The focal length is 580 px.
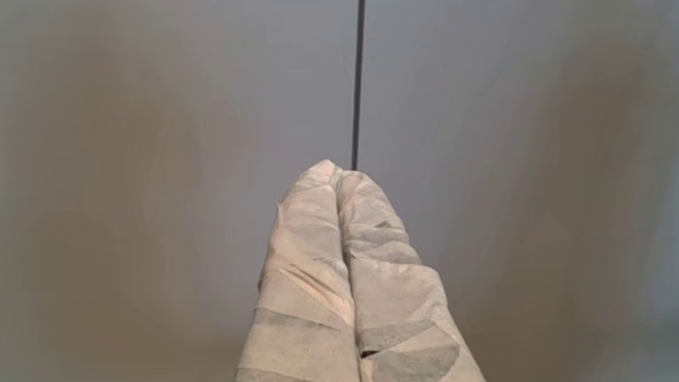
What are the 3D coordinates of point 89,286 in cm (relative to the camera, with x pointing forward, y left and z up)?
(53.1, 23.3, -9.0)

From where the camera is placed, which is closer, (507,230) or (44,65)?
(44,65)

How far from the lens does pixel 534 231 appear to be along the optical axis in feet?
1.776

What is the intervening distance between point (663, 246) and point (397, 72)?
307 millimetres

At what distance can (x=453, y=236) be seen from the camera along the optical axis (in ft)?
1.762

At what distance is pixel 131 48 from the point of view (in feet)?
1.385

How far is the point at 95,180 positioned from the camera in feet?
1.556

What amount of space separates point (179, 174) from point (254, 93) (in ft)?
0.309

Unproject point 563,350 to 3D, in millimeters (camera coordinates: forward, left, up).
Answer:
(626, -230, -166)

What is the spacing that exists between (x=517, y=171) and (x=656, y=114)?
0.363 ft

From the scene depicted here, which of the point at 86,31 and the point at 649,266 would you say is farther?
the point at 649,266

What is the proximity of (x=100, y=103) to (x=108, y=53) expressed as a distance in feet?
0.133

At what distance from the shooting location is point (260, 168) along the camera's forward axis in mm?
483

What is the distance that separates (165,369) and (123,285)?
0.382 ft

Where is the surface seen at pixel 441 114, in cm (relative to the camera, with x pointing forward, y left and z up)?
(47.3, -7.8, 5.9)

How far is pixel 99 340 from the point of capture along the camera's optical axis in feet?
1.855

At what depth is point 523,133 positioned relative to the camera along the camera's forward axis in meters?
0.489

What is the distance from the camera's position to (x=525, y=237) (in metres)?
0.544

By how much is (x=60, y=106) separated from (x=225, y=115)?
12.6 centimetres

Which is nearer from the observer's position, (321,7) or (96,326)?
(321,7)

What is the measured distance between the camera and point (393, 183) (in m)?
0.502
